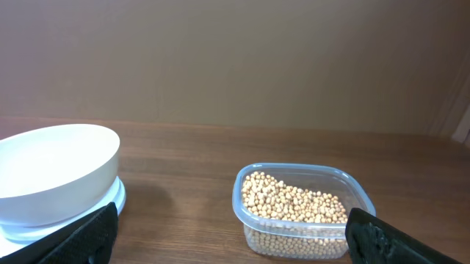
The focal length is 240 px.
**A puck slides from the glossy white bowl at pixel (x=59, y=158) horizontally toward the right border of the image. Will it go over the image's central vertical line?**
Yes

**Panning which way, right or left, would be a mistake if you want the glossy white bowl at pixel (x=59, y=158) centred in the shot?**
Right

